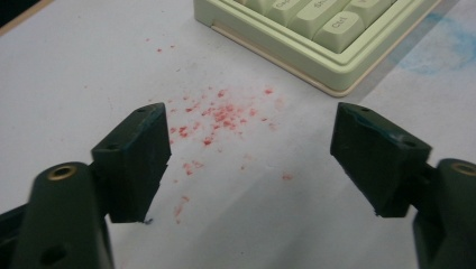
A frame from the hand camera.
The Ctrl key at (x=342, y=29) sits 13 cm from the camera.
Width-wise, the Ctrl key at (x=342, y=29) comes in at 2 cm.
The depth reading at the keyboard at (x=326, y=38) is 13 cm.
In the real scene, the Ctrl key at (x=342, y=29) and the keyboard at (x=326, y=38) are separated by 1 cm, point to point.
